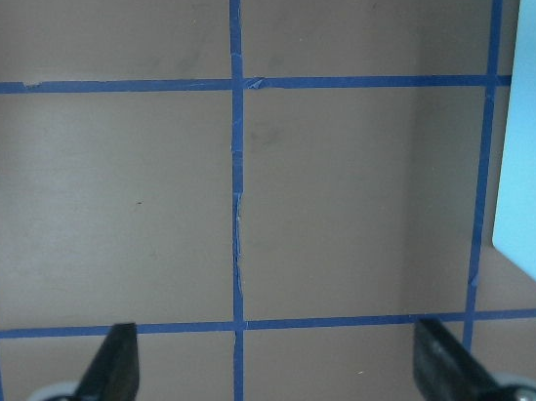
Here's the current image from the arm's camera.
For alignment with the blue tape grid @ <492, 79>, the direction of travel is right.
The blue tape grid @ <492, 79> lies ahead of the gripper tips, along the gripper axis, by 27.6 cm.
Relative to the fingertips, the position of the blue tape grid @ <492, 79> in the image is higher.
